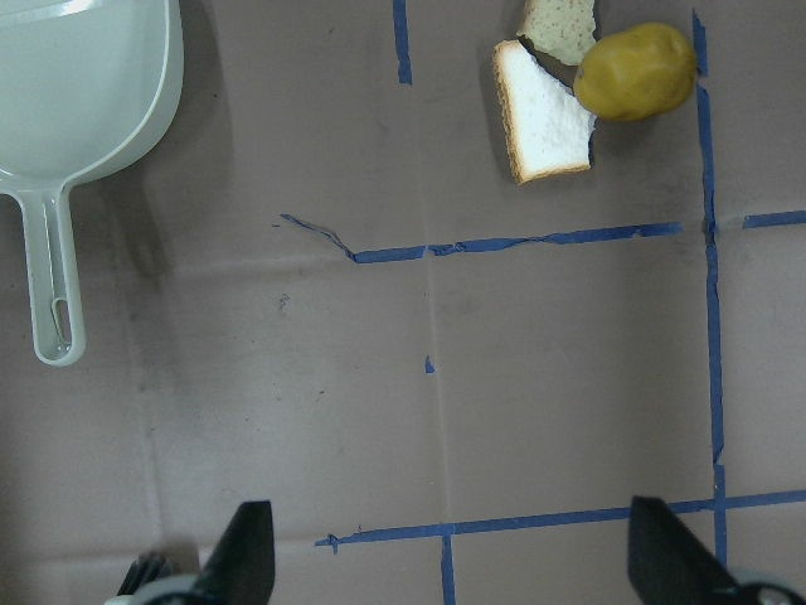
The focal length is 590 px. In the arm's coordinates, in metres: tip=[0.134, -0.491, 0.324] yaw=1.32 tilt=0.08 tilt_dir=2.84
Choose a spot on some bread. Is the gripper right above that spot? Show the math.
Bread: pixel (547, 125)
Going straight down, the gripper lands at: (420, 360)
Offset right in the image ≈ 0.102 m
Offset up in the image ≈ 0.184 m
Image right, in the arm's axes = (cos(yaw), sin(yaw)) = (cos(1.32), sin(1.32)) = (0.248, 0.969)
Image up, in the arm's axes = (-sin(yaw), cos(yaw)) = (-0.969, 0.248)
Move = offset right * image right + offset up * image up = 0.102 * (0.248, 0.969) + 0.184 * (-0.969, 0.248) = (-0.153, 0.144) m
New position = tip + move = (0.134, -0.491) + (-0.153, 0.144) = (-0.019, -0.347) m
Distance to move = sqrt((-0.153)^2 + 0.144^2) = 0.210 m
Lined up (within 0.02 m)? 0.210 >= 0.02, so no
